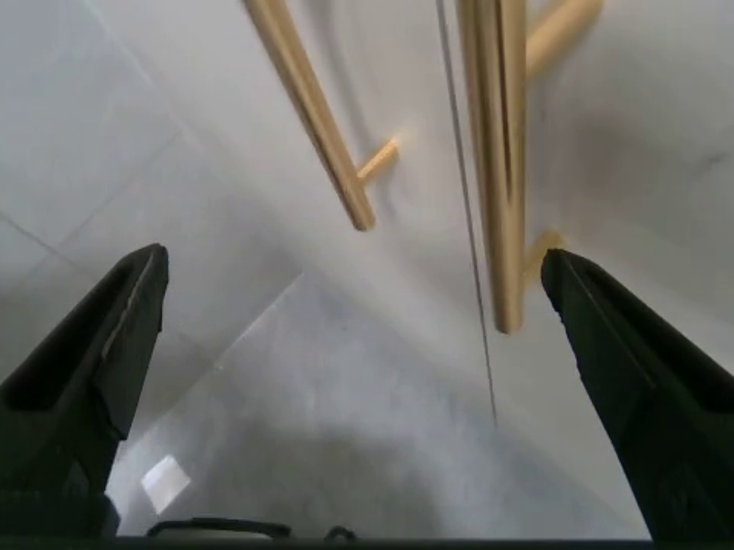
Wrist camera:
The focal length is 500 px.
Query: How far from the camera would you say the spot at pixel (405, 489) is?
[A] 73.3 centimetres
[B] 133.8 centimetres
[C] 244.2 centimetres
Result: A
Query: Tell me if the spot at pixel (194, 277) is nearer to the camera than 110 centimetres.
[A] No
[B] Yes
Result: B
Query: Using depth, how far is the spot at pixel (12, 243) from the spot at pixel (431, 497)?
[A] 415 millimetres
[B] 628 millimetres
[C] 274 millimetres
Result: B
